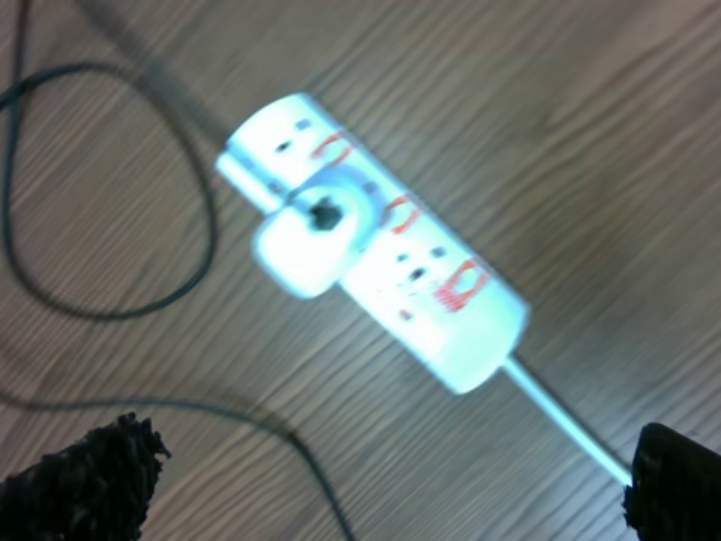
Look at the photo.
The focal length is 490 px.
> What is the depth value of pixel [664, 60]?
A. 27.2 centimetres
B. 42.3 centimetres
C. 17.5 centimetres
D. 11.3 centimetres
A
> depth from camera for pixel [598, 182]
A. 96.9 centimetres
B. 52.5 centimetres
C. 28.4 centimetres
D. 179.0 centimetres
C
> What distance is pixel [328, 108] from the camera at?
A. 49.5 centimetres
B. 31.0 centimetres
B
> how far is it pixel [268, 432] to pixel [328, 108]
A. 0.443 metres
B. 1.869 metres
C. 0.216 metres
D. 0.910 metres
C
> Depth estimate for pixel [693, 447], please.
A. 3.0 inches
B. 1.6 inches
A
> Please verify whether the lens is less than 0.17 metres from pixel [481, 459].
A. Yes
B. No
B
